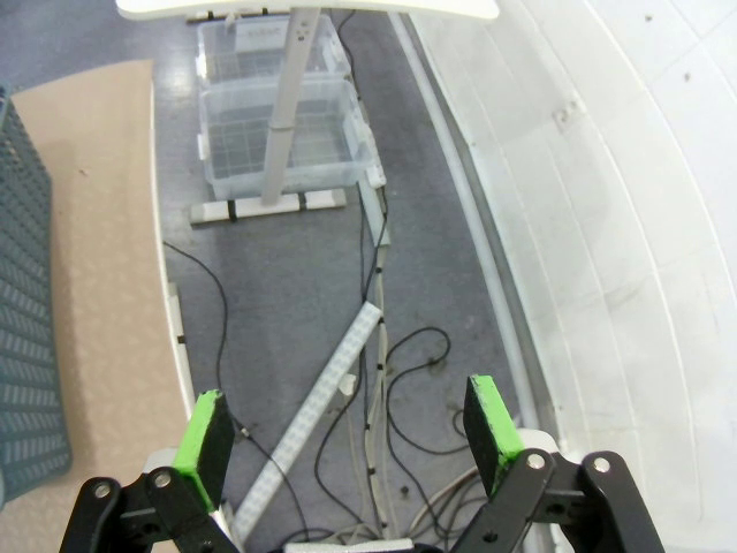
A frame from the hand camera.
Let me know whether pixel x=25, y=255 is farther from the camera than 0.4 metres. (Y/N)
N
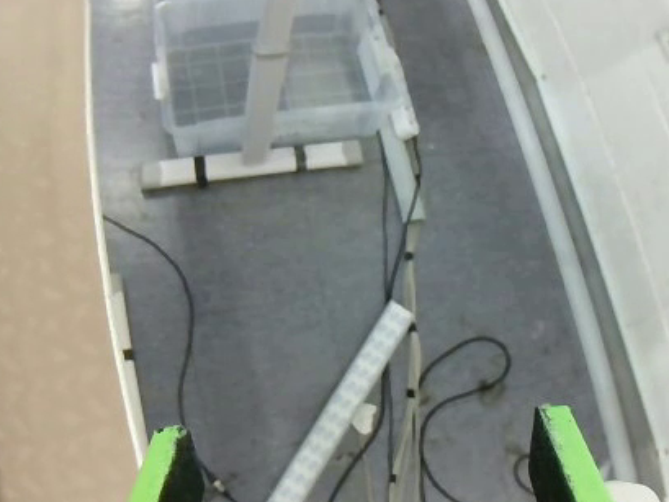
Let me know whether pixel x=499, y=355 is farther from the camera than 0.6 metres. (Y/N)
Y
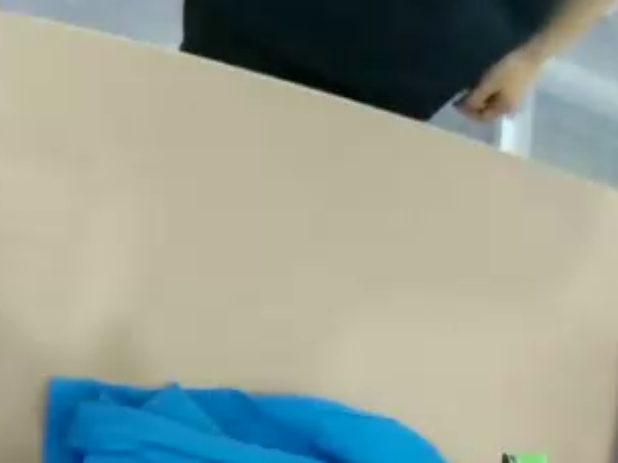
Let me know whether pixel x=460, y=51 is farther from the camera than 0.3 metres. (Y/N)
Y
